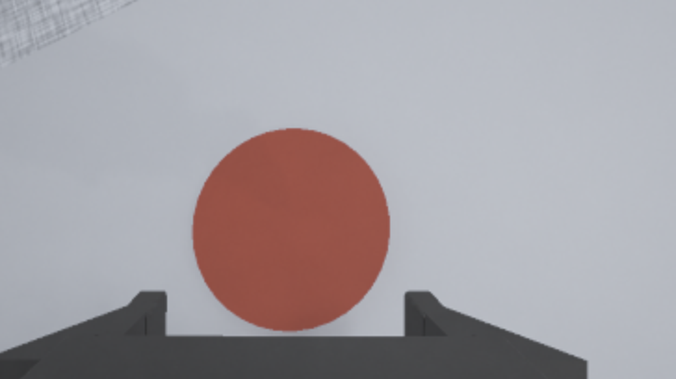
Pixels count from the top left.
The coaster seen at (290, 229) lies ahead of the gripper tips, along the gripper axis, by 3.4in.
Pixel (134, 4) lies ahead of the gripper tips, along the gripper axis, by 5.9in.
Pixel (602, 110) lies ahead of the gripper tips, along the gripper axis, by 3.2in.
Pixel (563, 142) lies ahead of the gripper tips, along the gripper axis, by 3.1in.
For a straight-on approach to the coaster seen at (290, 229), shift the end effector 0.1in to the right and 0.3in up.
Relative to where the gripper currently aims, pixel (563, 142) lies 4.8in to the right and 1.9in up.
To line the gripper up with pixel (602, 110), it needs to move 5.5in to the right.
